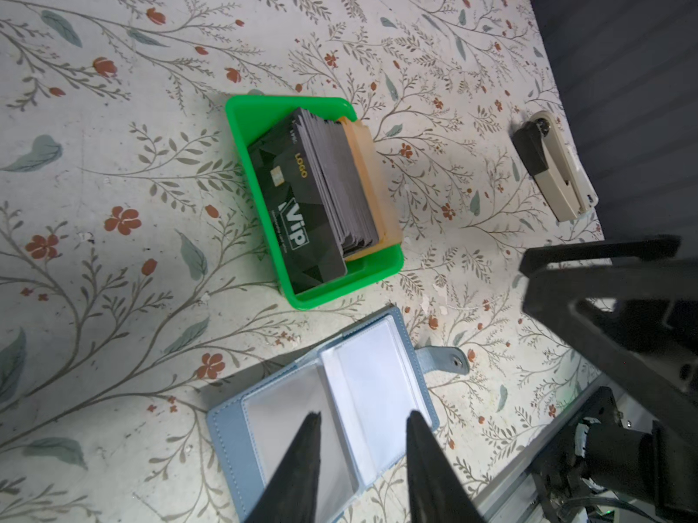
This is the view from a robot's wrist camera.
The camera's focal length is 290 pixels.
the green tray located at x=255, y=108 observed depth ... 0.19 m
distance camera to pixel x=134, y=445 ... 0.16 m
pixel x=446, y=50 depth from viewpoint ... 0.37 m
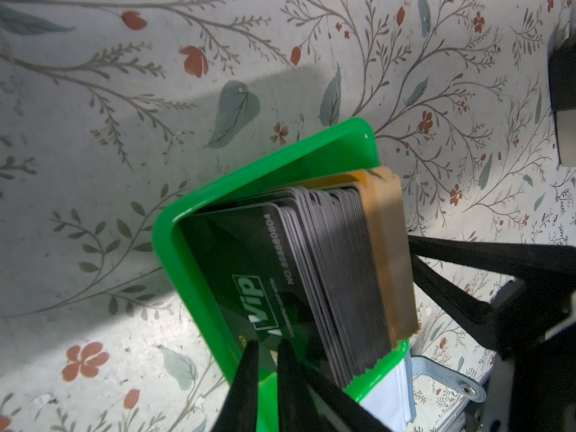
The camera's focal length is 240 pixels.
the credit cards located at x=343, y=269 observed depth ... 0.10 m
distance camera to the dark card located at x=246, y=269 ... 0.10 m
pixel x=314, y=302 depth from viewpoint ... 0.09 m
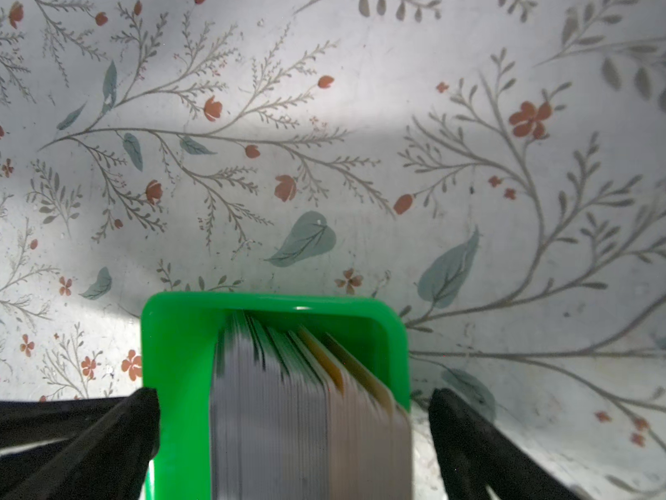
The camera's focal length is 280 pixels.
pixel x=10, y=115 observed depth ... 0.16 m
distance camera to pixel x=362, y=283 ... 0.12 m
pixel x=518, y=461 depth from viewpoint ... 0.07 m
